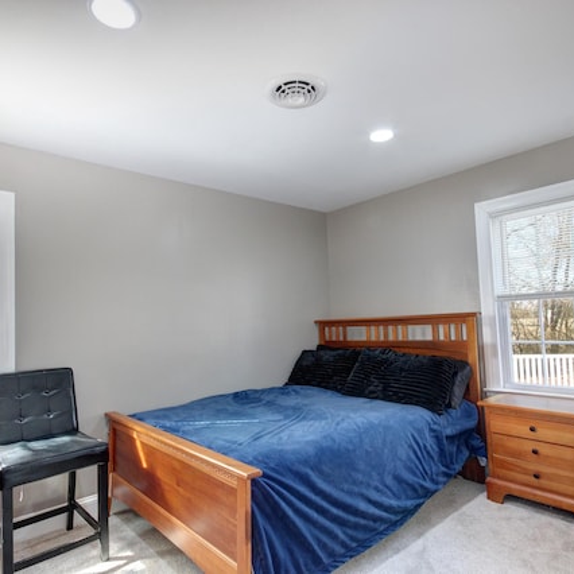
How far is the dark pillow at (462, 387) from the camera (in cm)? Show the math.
Opposite edges: (461, 360), (456, 408)
Physical size ≈ 35.0 cm
Size in the image = √((461 - 456)² + (408 - 360)²) = 48 px
Focal length ≈ 430 px
Distance = focal length × physical size / size in the image = 430 × 35.0 / 48 = 313.5 cm
